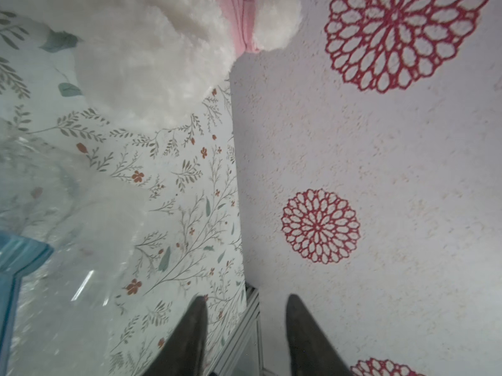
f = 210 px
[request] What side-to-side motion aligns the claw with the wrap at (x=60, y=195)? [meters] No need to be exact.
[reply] Roughly 0.16 meters to the left.
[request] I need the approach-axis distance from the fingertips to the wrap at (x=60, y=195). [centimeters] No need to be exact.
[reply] It's 10 centimeters.
